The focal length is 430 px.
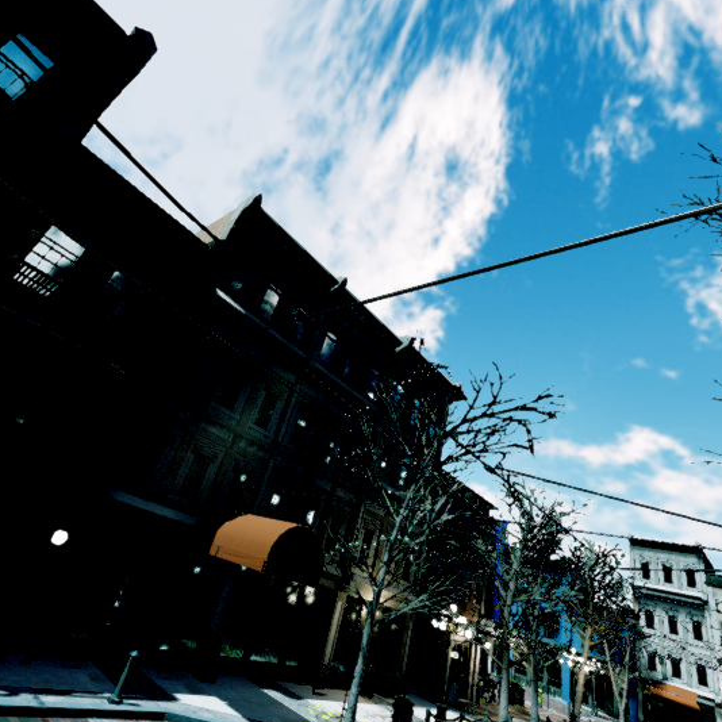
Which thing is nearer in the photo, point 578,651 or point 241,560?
point 241,560

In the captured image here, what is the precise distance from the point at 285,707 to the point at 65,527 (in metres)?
7.73

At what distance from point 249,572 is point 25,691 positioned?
22.8 feet

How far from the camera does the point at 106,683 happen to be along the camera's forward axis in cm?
974

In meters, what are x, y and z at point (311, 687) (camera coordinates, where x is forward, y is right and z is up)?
(15.49, -1.77, -11.19)

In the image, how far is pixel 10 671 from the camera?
870 cm

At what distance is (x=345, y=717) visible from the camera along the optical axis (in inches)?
486

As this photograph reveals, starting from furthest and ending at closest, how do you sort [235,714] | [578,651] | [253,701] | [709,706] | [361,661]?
[578,651]
[709,706]
[361,661]
[253,701]
[235,714]

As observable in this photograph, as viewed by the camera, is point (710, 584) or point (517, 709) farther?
point (710, 584)

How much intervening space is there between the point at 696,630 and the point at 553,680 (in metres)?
12.6

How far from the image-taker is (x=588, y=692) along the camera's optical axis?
40332 mm

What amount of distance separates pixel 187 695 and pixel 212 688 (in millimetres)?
1337

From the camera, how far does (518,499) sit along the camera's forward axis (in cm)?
2123

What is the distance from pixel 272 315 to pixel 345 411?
209 inches

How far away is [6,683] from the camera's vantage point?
8128 millimetres

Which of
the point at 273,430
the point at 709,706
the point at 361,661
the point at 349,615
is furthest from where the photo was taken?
the point at 709,706

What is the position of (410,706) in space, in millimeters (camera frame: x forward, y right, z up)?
(13158, 1357, -9921)

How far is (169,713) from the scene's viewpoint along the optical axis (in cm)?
936

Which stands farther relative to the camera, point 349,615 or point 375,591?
point 349,615

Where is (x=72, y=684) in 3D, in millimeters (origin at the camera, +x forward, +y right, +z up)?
(9070, -6016, -6689)

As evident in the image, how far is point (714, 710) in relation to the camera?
3508 cm

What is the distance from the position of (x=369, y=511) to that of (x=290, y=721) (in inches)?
318

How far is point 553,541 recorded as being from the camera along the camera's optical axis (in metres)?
24.0
